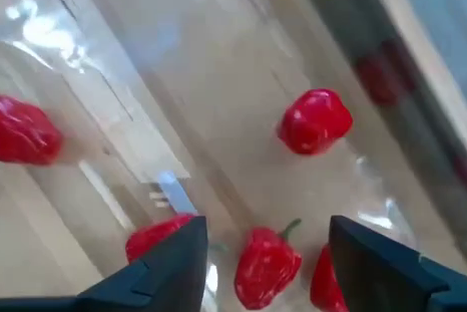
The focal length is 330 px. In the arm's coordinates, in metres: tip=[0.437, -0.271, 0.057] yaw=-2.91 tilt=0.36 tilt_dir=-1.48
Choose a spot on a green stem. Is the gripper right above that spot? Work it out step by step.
Green stem: at (296, 222)
Going straight down, the gripper lands at: (258, 210)
Offset right in the image ≈ 0.020 m
Offset up in the image ≈ -0.006 m
Image right, in the arm's axes = (cos(yaw), sin(yaw)) = (cos(-2.91), sin(-2.91)) = (-0.973, -0.230)
Image up, in the arm's axes = (-sin(yaw), cos(yaw)) = (0.230, -0.973)
Move = offset right × image right + offset up × image up = 0.020 × (-0.973, -0.230) + (-0.006) × (0.230, -0.973) = (-0.021, 0.001) m
New position = tip + move = (0.437, -0.271) + (-0.021, 0.001) = (0.416, -0.270) m
Distance to move = √((-0.021)² + 0.001²) = 0.021 m
Lined up (within 0.02 m)? 0.021 ≥ 0.02, so no
